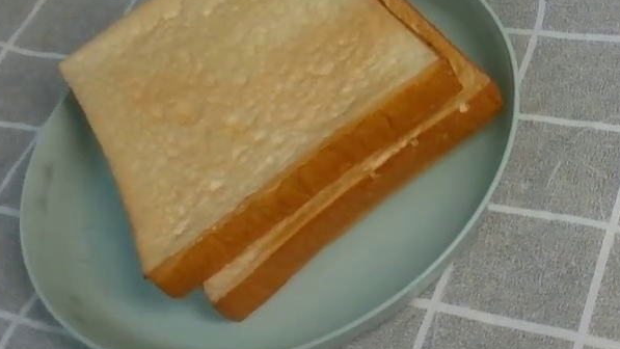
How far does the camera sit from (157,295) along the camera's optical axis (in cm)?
34.0

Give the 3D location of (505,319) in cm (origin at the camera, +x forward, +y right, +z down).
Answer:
(28.9, 6.0, 4.5)

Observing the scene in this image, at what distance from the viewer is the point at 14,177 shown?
40.6 centimetres

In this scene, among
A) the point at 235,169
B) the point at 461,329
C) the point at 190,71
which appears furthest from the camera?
the point at 190,71

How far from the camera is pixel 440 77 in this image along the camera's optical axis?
11.86 inches

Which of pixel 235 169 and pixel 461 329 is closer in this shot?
pixel 461 329

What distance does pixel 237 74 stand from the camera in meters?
0.337

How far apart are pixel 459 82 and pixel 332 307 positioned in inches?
3.36

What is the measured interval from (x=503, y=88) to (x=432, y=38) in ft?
0.100

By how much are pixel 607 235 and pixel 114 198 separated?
0.609ft

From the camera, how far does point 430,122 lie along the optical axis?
31.0 centimetres

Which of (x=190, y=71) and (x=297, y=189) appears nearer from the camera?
(x=297, y=189)

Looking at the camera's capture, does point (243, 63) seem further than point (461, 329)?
Yes

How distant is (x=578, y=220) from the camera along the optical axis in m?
0.299

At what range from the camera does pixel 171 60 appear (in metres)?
0.356

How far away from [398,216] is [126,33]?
13.4 centimetres

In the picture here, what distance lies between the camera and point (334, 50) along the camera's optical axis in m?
0.322

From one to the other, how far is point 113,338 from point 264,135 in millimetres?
83

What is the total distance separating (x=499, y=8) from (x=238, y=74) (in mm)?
107

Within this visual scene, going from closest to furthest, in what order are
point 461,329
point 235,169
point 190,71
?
point 461,329, point 235,169, point 190,71

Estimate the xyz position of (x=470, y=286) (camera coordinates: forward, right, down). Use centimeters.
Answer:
(30.0, 5.1, 3.6)

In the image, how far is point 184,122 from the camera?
1.108ft

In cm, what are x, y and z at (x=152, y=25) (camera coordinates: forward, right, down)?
(37.1, -6.0, -5.8)
